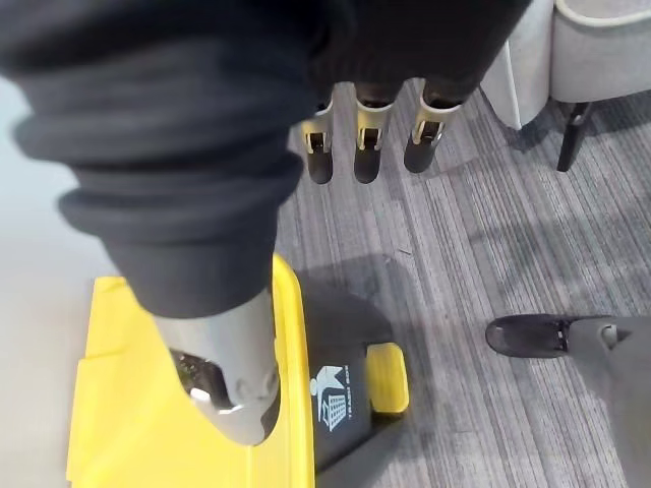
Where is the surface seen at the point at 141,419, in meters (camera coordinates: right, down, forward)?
(-0.175, 0.166, 0.309)

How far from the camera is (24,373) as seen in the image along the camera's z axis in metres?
0.357

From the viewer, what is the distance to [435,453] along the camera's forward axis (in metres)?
0.529

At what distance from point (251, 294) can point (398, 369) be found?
0.558m

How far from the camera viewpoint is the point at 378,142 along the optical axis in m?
0.161

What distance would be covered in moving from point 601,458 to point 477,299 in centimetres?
27.4

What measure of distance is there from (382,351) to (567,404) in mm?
285

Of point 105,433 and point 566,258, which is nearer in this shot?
point 105,433

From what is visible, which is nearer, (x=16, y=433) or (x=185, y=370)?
(x=185, y=370)

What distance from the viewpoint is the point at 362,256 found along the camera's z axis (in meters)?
0.703

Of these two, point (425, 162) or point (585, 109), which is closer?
point (425, 162)

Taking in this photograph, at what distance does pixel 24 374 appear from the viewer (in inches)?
14.04

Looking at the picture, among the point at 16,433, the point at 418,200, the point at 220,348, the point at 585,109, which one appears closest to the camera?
the point at 220,348

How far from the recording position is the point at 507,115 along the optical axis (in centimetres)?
38.5

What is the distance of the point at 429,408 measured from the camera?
1.807 feet

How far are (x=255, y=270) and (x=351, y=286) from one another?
650 millimetres

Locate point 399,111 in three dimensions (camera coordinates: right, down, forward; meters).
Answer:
(0.201, -0.348, 0.746)

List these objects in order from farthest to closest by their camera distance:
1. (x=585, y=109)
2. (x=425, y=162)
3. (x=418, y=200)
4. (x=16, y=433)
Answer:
(x=418, y=200), (x=585, y=109), (x=16, y=433), (x=425, y=162)

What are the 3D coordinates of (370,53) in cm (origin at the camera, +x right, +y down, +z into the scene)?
(1.1, -3.9, 6.0)

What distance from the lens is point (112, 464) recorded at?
0.310m

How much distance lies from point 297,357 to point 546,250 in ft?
1.632

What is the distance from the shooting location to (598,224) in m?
0.496
